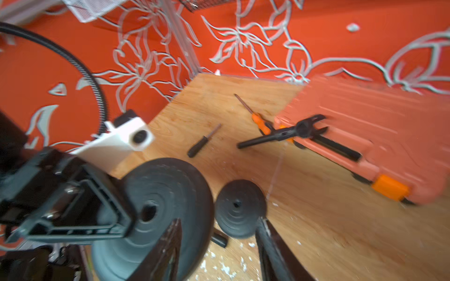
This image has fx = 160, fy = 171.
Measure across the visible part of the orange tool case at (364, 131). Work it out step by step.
Actual size ≈ 20.3 cm
Opposite edges: (356, 178), (374, 82)
Size in pixels = √((374 - 356)² + (178 - 82)²) = 98 px
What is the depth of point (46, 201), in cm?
13.7
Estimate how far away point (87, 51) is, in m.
0.521
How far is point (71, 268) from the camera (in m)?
0.375
